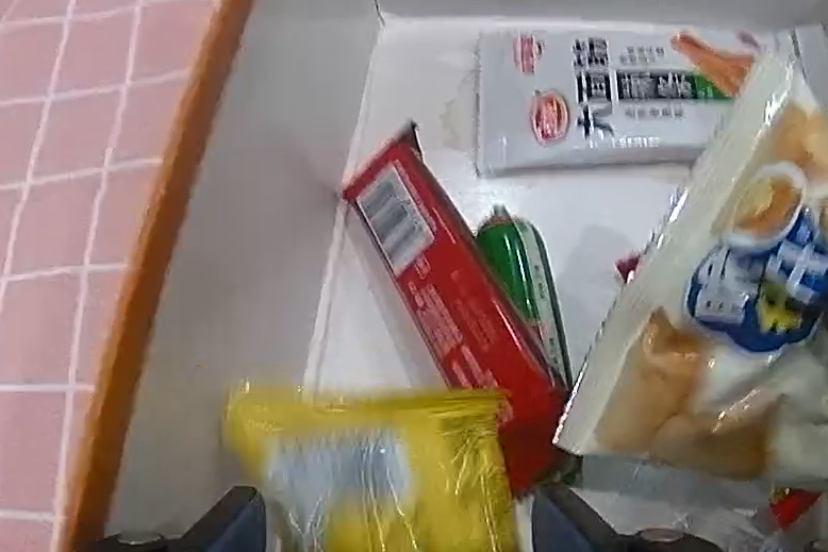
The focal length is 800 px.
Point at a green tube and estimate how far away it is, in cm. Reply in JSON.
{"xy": [523, 274], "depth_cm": 23.3}
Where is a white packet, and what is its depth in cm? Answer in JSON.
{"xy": [608, 104], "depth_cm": 26.9}
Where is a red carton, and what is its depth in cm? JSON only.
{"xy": [448, 285], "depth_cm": 22.6}
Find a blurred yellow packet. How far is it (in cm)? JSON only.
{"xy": [395, 508], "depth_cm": 14.4}
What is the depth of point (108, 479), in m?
0.134
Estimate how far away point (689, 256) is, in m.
0.163
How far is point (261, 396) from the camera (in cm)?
15.6
